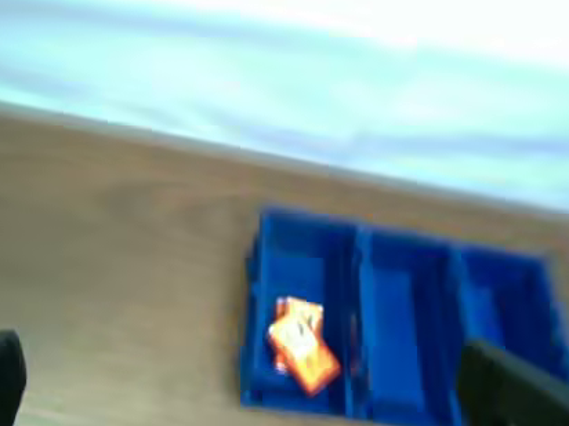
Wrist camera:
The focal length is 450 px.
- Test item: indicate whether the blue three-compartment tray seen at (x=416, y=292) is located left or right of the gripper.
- Easy: right.
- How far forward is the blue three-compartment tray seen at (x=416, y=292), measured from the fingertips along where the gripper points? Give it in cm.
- 30.9cm.
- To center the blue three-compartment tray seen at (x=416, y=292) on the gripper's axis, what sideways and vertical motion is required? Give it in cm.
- Move the gripper 17.2cm to the right and 21.9cm down.
